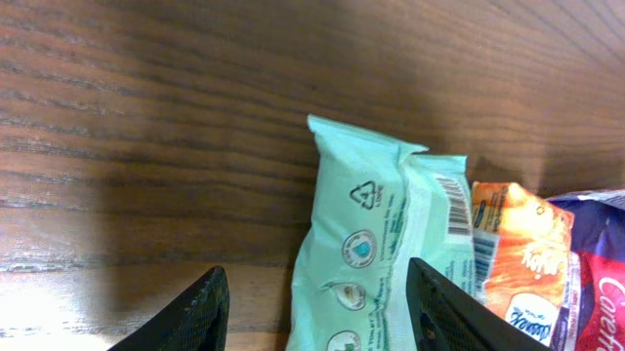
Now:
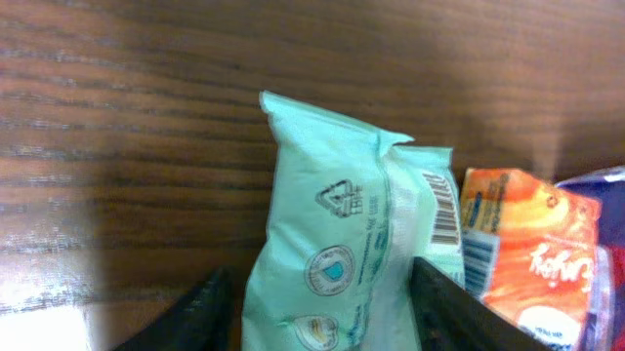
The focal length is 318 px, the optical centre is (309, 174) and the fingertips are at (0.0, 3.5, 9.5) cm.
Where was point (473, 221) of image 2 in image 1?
[478, 223]
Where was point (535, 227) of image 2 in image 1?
[527, 229]
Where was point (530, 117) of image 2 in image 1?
[522, 144]
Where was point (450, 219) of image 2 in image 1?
[462, 214]
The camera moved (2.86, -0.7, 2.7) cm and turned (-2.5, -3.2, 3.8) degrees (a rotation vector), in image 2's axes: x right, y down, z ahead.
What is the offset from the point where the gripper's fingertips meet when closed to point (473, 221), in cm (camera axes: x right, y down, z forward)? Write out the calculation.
Match in image 1: (478, 223)
Lens distortion: small
With the camera's turn undone = (478, 223) rotated by (2.5, 3.2, -3.8) degrees = (503, 198)
Disparity in x = 503 - 473 = 30 px
Pixels from centre = 503 - 309 = 194 px
Depth = (focal length × move right - pixels from centre × move ahead) / disparity = (318 × 2.86 - 194 × 2.7) / 30 = (909.48 - 523.8) / 30 = 385.68 / 30 = 12.9 cm
Right of the camera = (x - centre x) × depth / focal length = (473 - 309) × 12.9 / 318 = 6.7 cm
Down from the camera = (y - centre y) × depth / focal length = (221 - 174) × 12.9 / 318 = 1.9 cm
From the fingertips = (right, down, depth) - fingertips = (6.7, 1.9, 12.9) - (0.0, 3.5, 9.5) = (6.7, -1.6, 3.4) cm
If I closed now, would that point be between the fingertips? no
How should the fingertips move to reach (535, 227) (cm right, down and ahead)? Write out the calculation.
Match in image 1: (527, 229)
Lens distortion: small
With the camera's turn undone = (527, 229) rotated by (2.5, 3.2, -3.8) degrees = (556, 201)
Disparity in y = 201 - 227 = -26 px
Pixels from centre = 201 - 174 = 27 px
Depth = (focal length × move down - pixels from centre × move ahead) / disparity = (318 × (-0.7) - 27 × 2.7) / (-26) = (-222.6 - 72.9) / (-26) = -295.5 / (-26) = 11.4 cm
Right of the camera = (x - centre x) × depth / focal length = (535 - 309) × 11.4 / 318 = 8.1 cm
Down from the camera = (y - centre y) × depth / focal length = (227 - 174) × 11.4 / 318 = 1.9 cm
From the fingertips = (right, down, depth) - fingertips = (8.1, 1.9, 11.4) - (0.0, 3.5, 9.5) = (8.1, -1.6, 1.9) cm
If I closed now, would that point be between the fingertips? no
